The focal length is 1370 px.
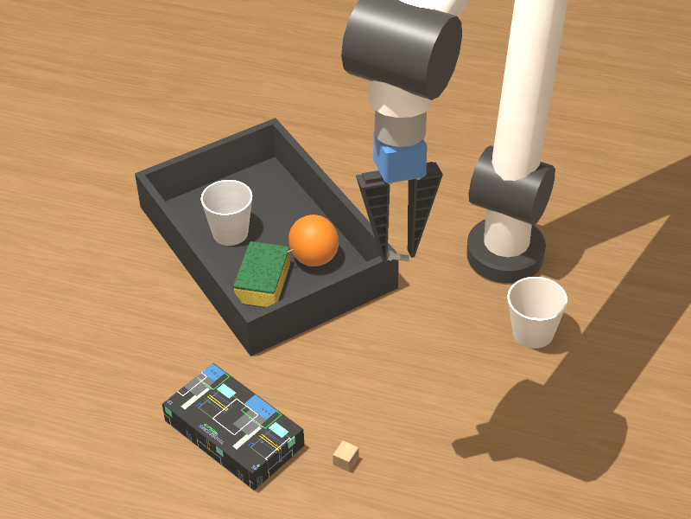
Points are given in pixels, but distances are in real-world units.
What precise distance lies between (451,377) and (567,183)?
1.531 feet

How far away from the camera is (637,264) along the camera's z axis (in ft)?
7.053

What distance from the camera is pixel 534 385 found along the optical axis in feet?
6.506

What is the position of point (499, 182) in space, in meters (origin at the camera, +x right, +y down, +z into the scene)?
(0.227, -0.113, 2.017)

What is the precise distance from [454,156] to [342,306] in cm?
40.5

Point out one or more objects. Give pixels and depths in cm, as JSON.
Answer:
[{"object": "sponge", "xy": [262, 273], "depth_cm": 209.1}]

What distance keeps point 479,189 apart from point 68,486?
72.9cm

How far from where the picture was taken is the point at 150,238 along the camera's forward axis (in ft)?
7.243

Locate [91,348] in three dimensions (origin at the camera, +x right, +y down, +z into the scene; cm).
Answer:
(-38.0, 13.2, 204.6)

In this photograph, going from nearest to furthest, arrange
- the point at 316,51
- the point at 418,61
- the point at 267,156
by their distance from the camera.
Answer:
the point at 418,61
the point at 267,156
the point at 316,51

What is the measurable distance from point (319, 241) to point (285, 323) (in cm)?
15.0

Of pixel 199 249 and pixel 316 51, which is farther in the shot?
pixel 316 51

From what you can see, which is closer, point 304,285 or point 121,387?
point 121,387

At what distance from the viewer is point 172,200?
2.265 m

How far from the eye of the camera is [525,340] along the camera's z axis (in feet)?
6.629

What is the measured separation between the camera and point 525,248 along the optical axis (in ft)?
6.955

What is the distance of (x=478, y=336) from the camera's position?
2050mm

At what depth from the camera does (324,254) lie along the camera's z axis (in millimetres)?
2108
